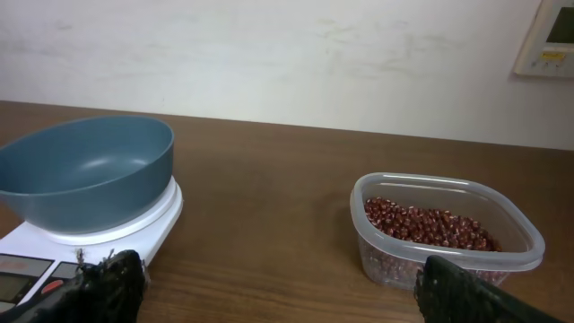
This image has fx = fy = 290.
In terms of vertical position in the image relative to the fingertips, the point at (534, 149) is further up.
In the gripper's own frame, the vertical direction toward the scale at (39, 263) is down.
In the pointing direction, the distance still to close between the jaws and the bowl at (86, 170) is 24.7 centimeters.
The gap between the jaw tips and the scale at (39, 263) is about 29.3 centimeters.
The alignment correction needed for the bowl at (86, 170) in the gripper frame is 24.7 centimeters left and 8.8 centimeters down.
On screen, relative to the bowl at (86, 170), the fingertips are lower.
